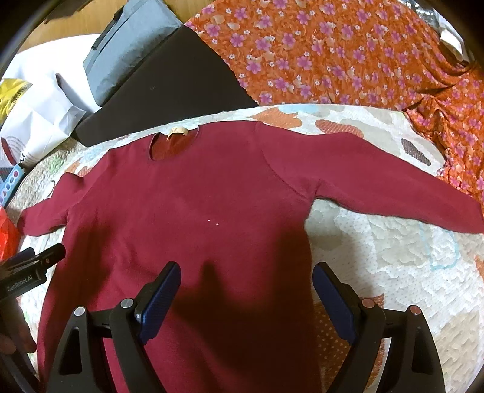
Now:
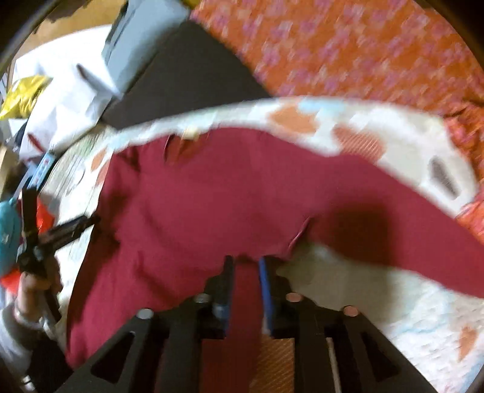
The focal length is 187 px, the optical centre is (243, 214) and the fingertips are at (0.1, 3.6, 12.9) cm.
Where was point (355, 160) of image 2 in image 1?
[347, 135]
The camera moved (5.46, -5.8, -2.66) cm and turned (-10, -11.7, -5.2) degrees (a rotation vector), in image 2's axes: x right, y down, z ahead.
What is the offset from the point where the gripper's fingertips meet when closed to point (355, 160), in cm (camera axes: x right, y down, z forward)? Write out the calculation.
Same point in image 1: (347, 135)
Lens distortion: too large to triangulate
Depth: about 18.7 cm
Right of the camera: about 13.5 cm
Down from the camera: about -6.4 cm
Offset = (right, down, depth) - fingertips = (13.5, -6.4, 18.7) - (0.1, 3.6, 12.9) = (13.4, -10.0, 5.8) cm
Is that point where the fingertips would close? no
